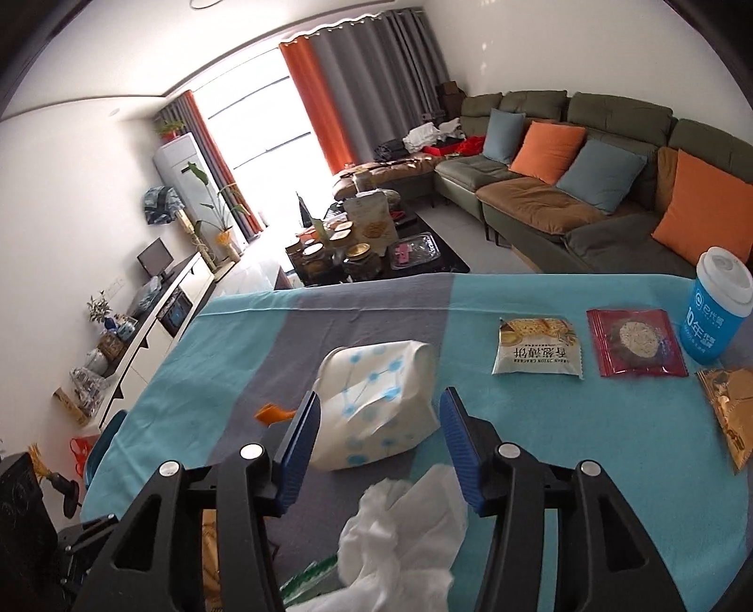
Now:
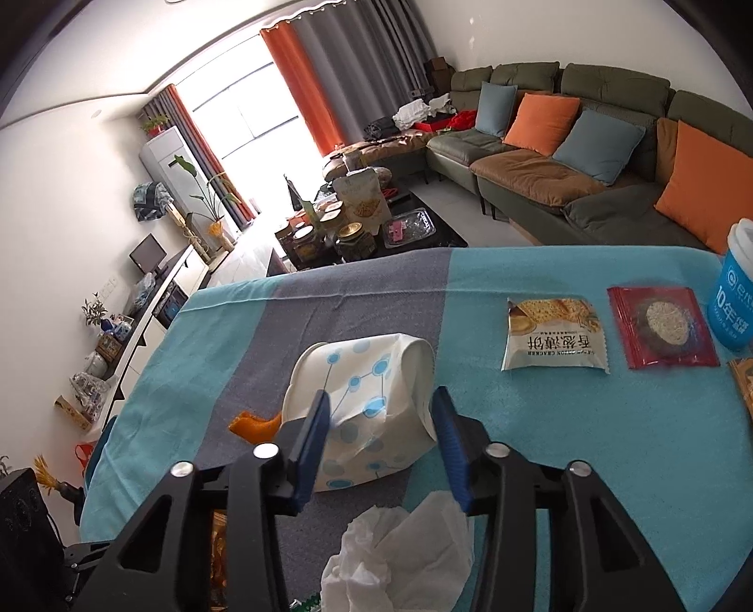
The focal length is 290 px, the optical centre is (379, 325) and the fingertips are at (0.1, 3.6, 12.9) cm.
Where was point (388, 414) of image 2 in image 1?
[402, 398]
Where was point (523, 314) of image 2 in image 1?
[511, 330]
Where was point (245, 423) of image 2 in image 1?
[272, 412]
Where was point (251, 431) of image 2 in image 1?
[277, 419]
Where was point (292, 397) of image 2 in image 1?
[319, 389]
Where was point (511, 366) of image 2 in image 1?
[500, 371]
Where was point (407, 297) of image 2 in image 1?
[416, 313]
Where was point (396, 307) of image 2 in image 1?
[406, 321]
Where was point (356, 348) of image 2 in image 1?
[374, 351]
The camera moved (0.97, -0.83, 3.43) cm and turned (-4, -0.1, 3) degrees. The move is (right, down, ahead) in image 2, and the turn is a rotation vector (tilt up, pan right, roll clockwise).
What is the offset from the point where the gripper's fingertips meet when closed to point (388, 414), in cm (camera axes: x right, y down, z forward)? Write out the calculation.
Same point in image 1: (402, 398)
Lens distortion: small
Corrected for the turn = (402, 398) rotated by (4, 0.1, -3) degrees = (405, 376)
Disparity in y = 376 − 414 = -38 px
Pixels from centre = 376 − 325 = 51 px
Depth = (focal length × move down − pixels from centre × move ahead) / disparity = (290 × (-0.83) − 51 × 3.43) / (-38) = (-240.7 − 174.93) / (-38) = -415.63 / (-38) = 10.9 cm
Right of the camera ≈ 0.3 cm
Down from the camera ≈ 3.5 cm
From the fingertips = (right, down, depth) − fingertips = (0.3, 3.5, 10.9) − (0.1, 3.6, 12.9) = (0.2, -0.1, -2.0) cm
Would the fingertips close on that exact spot? yes
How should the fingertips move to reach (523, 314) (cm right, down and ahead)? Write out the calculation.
Same point in image 1: (511, 330)
Lens distortion: small
Corrected for the turn = (511, 330) rotated by (4, 0.1, -3) degrees = (511, 303)
Disparity in x = 511 − 523 = -12 px
Pixels from centre = 511 − 379 = 132 px
Depth = (focal length × move right − pixels from centre × move ahead) / disparity = (290 × 0.97 − 132 × 3.43) / (-12) = (281.3 − 452.76) / (-12) = -171.46 / (-12) = 14.3 cm
Right of the camera ≈ 7.8 cm
Down from the camera ≈ -0.6 cm
From the fingertips = (right, down, depth) − fingertips = (7.8, -0.6, 14.3) − (0.1, 3.6, 12.9) = (7.7, -4.2, 1.4) cm
Would the fingertips close on that exact spot? no
